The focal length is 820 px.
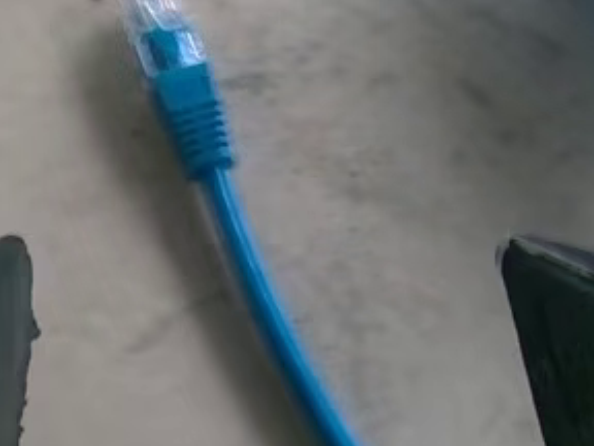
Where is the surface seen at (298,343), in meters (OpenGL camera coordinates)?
(0.000, -0.020, -0.138)

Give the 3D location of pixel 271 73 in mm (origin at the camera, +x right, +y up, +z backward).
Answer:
(-5, 29, -158)

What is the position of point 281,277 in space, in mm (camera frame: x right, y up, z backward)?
(-3, -9, -144)

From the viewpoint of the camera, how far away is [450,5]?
169 millimetres

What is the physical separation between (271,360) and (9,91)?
0.069 metres

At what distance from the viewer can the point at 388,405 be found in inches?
5.48

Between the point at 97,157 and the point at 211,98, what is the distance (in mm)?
24

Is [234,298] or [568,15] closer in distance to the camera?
[234,298]

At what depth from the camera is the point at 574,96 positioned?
165 mm

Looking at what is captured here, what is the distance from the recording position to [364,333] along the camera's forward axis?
0.143 metres

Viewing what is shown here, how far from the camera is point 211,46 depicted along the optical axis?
0.518 feet

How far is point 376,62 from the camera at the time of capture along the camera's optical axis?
0.530ft

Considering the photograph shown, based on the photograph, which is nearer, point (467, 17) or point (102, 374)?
point (102, 374)

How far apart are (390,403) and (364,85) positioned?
6.0 centimetres

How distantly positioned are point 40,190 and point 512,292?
3.24 inches

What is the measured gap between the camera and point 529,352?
0.101 m

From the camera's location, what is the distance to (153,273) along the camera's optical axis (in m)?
0.141

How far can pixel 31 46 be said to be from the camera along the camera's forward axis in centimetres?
15.2

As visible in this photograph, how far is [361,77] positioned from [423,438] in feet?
0.220

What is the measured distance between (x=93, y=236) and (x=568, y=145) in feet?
0.295
